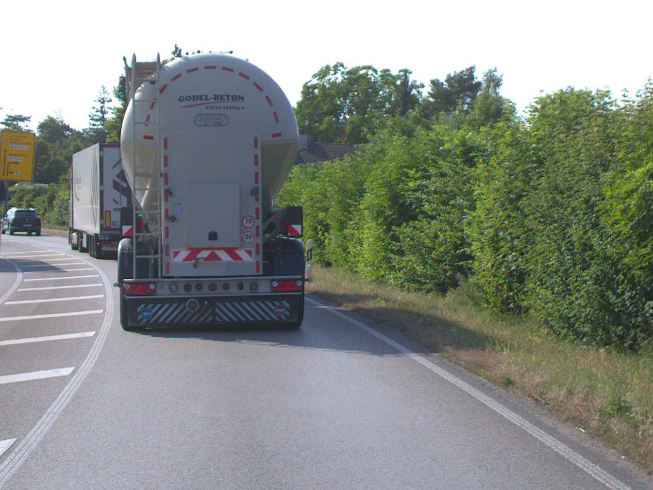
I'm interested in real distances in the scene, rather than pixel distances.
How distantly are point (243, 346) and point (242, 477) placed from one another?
9.85m

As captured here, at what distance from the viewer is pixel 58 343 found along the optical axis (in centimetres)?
2057

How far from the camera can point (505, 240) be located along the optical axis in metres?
27.5

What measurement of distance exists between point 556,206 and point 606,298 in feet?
10.5

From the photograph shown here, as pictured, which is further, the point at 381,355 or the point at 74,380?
the point at 381,355

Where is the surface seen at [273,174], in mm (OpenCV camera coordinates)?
(-704, -935, 22231)

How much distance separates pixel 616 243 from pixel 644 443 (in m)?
8.70

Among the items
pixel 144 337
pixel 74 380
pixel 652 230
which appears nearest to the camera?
pixel 74 380

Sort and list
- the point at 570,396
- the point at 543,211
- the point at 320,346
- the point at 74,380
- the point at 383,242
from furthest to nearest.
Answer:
the point at 383,242 > the point at 543,211 > the point at 320,346 > the point at 74,380 > the point at 570,396

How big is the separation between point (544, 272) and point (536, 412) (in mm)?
9903

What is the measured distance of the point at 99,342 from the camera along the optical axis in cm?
2043

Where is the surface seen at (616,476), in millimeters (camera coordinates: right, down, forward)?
(1770, 1401, 10156)

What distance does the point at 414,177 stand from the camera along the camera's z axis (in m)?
35.6

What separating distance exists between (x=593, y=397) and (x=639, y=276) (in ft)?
18.8

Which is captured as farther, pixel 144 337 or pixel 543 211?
pixel 543 211

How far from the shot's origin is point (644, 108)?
2308 centimetres

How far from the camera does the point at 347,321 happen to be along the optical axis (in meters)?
24.5

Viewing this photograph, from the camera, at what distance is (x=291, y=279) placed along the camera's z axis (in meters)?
22.0

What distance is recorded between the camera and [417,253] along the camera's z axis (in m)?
35.8

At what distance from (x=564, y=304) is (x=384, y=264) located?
16.5 metres

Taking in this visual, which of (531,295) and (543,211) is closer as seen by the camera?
(543,211)

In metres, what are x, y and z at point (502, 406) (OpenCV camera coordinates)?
(1.47, 1.34, 13.85)

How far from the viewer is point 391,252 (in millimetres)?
36461
